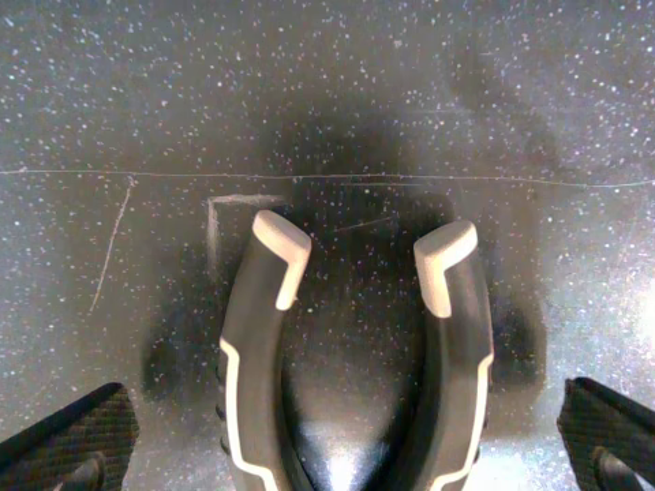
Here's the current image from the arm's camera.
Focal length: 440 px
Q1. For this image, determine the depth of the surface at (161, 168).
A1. 3.7 inches.

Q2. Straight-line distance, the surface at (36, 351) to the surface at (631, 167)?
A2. Approximately 5.6 inches.

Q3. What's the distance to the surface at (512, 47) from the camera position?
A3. It's roughly 3.6 inches from the lens.

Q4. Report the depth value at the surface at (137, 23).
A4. It's 3.5 inches away.

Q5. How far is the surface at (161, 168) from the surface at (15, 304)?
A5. I get 1.8 inches.

